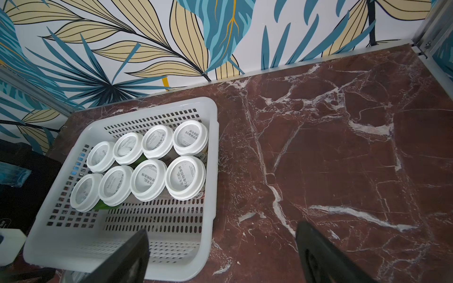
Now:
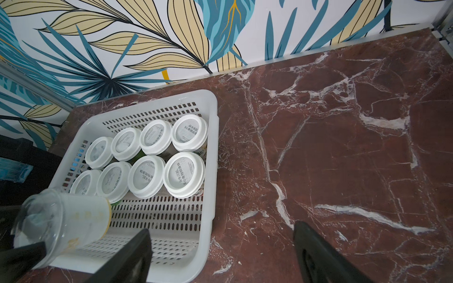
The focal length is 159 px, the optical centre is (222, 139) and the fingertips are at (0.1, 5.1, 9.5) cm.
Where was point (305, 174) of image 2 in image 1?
[300, 177]
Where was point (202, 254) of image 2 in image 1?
[203, 254]
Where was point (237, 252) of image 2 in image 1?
[235, 253]
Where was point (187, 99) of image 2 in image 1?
[188, 105]
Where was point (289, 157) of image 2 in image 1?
[284, 161]
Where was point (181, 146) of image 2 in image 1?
[182, 150]
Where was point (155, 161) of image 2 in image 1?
[157, 164]
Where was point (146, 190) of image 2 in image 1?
[148, 193]
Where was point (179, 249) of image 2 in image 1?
[180, 250]
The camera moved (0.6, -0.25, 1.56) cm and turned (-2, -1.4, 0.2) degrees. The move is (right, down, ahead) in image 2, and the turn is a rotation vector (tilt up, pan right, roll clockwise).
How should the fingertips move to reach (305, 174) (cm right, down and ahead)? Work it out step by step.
In image 1: (300, 177)
Lens distortion: small
Corrected for the turn = (300, 177) rotated by (2, 1.4, -0.2) degrees = (304, 171)
Shift in y = 171 - 174 = -3 px, too small to triangulate
Estimated depth ≈ 27.5 cm
Right of the camera ≈ 14.4 cm
Down from the camera ≈ 5.7 cm
Offset = (right, down, depth) - fingertips = (14.4, 5.7, 27.5) - (0.1, 5.1, 9.5) = (14.3, 0.6, 18.0) cm
Is that point where the fingertips would close? no
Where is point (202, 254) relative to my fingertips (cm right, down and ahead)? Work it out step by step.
In image 1: (203, 254)
Lens distortion: small
Corrected for the turn = (203, 254) rotated by (2, 1.4, -0.2) degrees = (208, 246)
Shift in y = 246 - 254 = -8 px, too small to triangulate
Estimated depth ≈ 17.7 cm
Right of the camera ≈ -2.3 cm
Down from the camera ≈ 12.0 cm
Offset = (right, down, depth) - fingertips = (-2.3, 12.0, 17.7) - (0.1, 5.1, 9.5) = (-2.4, 6.9, 8.2) cm
Is that point where the fingertips would close? no
